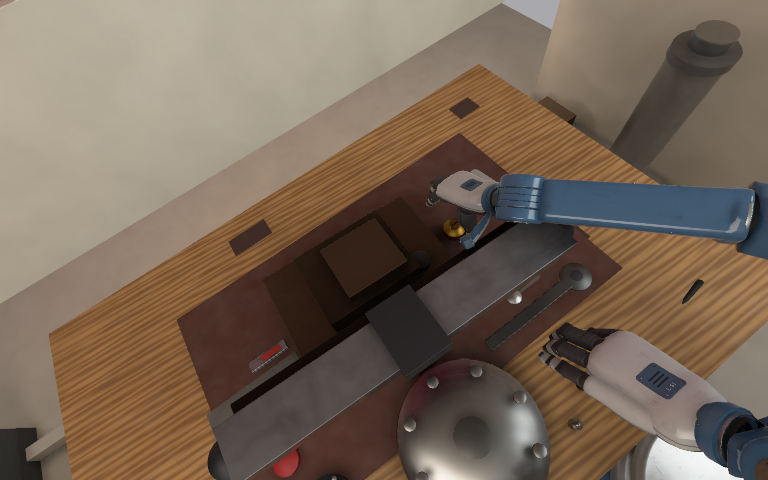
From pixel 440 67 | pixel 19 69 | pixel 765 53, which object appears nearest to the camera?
pixel 19 69

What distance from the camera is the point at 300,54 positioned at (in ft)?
3.41

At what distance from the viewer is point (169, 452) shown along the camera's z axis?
78.7cm

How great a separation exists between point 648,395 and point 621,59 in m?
1.72

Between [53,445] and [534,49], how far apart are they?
3394 millimetres

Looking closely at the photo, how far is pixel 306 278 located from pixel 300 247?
9.46 inches

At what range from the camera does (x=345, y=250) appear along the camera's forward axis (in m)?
0.74

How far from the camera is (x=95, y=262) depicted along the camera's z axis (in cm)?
205.6

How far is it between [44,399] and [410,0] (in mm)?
2404

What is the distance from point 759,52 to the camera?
3.929 ft

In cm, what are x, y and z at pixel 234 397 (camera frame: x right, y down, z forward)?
(-34.7, 36.5, 81.4)

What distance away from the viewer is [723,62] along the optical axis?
3.673 feet

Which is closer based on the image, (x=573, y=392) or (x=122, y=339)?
(x=573, y=392)

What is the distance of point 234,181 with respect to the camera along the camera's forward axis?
2190mm

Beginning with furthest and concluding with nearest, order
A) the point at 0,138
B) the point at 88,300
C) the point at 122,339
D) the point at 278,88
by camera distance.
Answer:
1. the point at 88,300
2. the point at 278,88
3. the point at 122,339
4. the point at 0,138

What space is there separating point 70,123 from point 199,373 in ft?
2.20

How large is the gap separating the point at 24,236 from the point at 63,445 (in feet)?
4.08

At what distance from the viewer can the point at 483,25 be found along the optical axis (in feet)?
8.32

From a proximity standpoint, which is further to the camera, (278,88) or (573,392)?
(278,88)

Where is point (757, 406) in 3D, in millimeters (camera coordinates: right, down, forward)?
(1380, 615, 1296)

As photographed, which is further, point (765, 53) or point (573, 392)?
point (765, 53)

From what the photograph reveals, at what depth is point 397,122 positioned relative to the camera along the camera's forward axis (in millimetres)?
1150

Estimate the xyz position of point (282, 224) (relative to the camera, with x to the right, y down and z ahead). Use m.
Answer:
(-0.298, -0.045, 1.029)
